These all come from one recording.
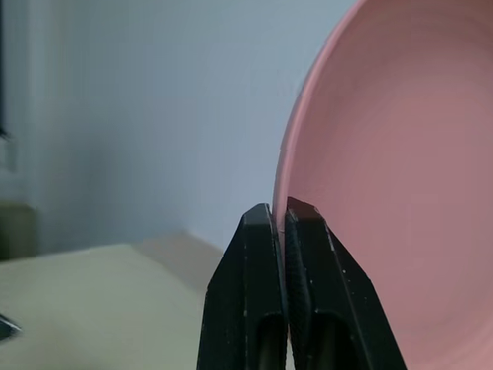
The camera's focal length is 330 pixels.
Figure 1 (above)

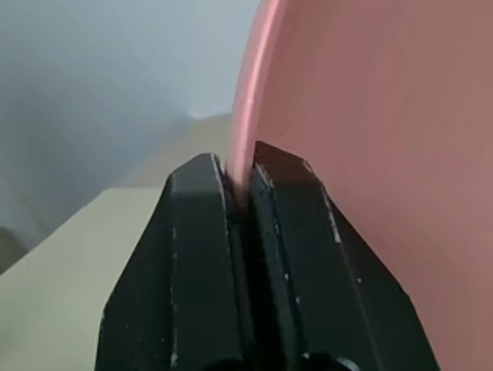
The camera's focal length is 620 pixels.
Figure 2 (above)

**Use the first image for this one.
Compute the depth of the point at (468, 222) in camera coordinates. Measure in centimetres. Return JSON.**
{"result_cm": 14.5}

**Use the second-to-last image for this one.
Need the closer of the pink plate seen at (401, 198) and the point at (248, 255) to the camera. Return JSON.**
{"result": "point at (248, 255)"}

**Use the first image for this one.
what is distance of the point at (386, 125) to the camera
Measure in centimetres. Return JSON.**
{"result_cm": 12.3}

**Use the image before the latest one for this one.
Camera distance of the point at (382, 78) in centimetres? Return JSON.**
{"result_cm": 11.8}

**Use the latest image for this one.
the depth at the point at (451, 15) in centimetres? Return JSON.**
{"result_cm": 13.0}

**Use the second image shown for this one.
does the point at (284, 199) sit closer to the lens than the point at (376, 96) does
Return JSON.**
{"result": true}

